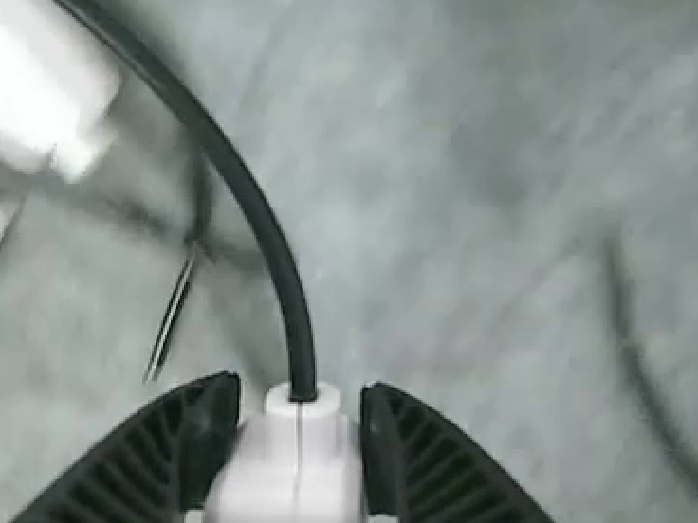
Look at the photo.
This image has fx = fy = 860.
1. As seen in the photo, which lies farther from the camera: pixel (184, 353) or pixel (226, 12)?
pixel (184, 353)
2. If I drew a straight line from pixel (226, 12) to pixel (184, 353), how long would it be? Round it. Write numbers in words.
nine centimetres
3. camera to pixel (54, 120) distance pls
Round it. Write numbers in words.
nineteen centimetres
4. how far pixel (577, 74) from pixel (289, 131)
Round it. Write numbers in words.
seven centimetres
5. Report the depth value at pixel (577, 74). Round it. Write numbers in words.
nineteen centimetres
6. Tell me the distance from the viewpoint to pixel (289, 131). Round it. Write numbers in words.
twenty centimetres
